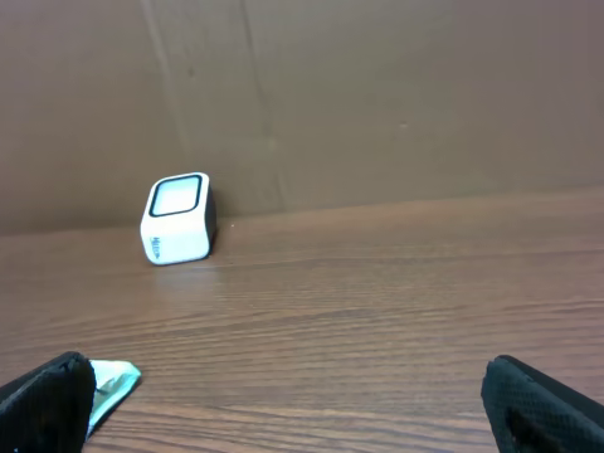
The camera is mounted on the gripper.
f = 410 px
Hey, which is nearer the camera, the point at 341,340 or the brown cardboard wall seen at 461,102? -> The point at 341,340.
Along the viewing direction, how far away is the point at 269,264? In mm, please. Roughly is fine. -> 520 mm.
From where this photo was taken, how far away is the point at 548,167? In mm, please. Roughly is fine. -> 569 mm.
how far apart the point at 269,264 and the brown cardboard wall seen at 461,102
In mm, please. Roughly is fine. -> 334 mm.
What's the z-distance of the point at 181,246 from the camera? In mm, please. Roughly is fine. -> 552 mm.
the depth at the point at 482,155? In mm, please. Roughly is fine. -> 577 mm.
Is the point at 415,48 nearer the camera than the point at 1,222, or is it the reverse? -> The point at 415,48.
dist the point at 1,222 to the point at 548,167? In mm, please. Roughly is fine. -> 983 mm.
